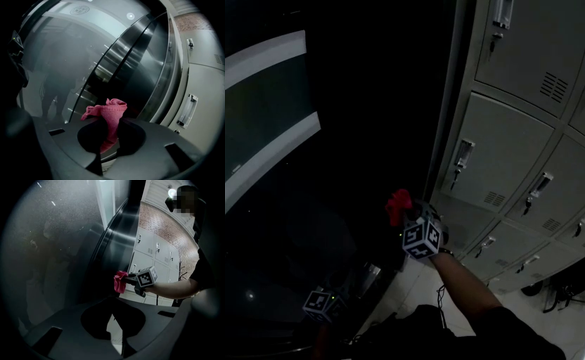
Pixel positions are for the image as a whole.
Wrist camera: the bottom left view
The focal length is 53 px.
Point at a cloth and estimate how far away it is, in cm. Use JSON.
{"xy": [120, 281], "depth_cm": 30.7}
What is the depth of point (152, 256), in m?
0.558
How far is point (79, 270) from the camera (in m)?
0.207
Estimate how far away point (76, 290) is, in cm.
21.4
